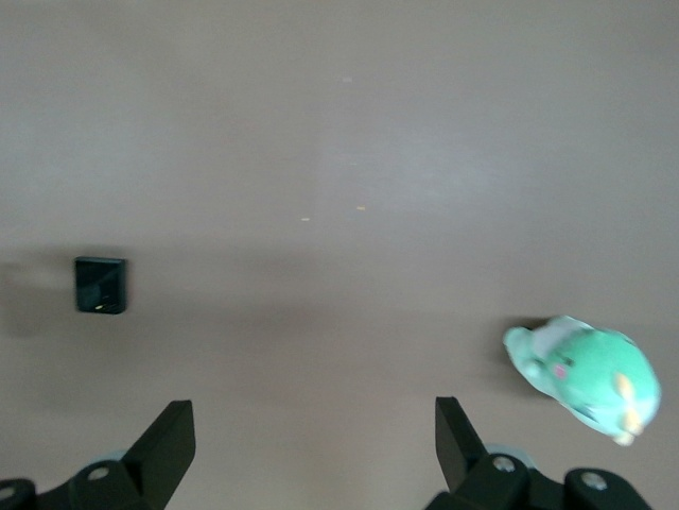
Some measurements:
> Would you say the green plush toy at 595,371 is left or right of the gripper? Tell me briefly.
Confirmed: right.
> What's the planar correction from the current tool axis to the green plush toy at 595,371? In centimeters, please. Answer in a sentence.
Move 27.9 cm to the right and 9.0 cm down.
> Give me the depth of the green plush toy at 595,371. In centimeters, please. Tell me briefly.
Close to 42.6 cm.
